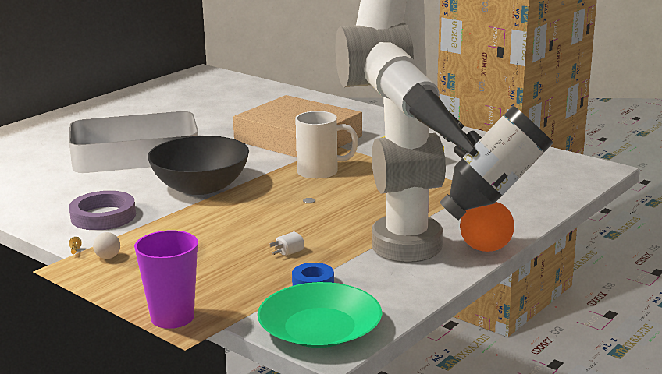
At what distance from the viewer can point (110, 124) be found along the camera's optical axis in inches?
77.24

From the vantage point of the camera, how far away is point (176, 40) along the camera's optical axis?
2.394 m

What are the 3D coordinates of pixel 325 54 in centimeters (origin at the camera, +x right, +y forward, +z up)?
(-3.0, 517.7, 67.0)

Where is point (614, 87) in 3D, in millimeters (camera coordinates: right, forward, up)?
(1433, 5159, 502)

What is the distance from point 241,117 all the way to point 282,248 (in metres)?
0.500

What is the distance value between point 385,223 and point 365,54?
309 mm

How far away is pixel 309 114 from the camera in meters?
1.823

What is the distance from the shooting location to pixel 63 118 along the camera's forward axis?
212.4 centimetres

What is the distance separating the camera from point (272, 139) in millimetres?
1915

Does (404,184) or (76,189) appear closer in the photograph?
(404,184)

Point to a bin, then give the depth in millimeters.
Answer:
[124, 132], 1974 millimeters

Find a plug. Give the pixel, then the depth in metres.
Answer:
[288,244], 1.511 metres

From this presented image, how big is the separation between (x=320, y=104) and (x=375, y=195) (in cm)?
35.8

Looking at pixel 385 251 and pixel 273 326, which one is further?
pixel 385 251

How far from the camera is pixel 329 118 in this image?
181.8 centimetres

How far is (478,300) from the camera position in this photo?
10.204ft

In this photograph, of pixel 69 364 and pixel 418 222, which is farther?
pixel 69 364

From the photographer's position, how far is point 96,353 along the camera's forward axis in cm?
243.7

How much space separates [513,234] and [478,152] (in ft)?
1.553
